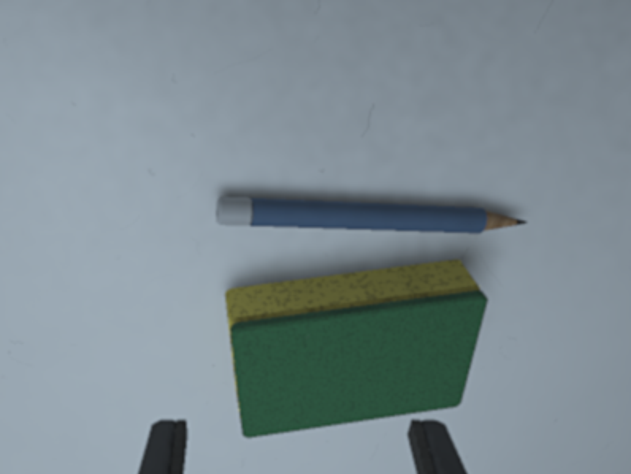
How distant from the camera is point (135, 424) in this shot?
28.3 cm

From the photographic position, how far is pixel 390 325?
242mm

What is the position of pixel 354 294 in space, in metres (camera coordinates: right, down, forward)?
(0.016, 0.025, 0.245)

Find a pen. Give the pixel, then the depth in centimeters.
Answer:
(357, 216), 23.3 centimeters

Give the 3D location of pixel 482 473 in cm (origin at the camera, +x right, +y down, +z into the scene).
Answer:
(11.0, 15.6, 37.6)

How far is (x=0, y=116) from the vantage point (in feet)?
0.627

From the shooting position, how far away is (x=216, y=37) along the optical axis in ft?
0.641

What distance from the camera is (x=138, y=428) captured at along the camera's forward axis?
0.286 m

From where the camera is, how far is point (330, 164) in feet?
0.753

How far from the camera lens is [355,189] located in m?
0.238

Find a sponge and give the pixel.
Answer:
[352,346]

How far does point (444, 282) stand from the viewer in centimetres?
25.2
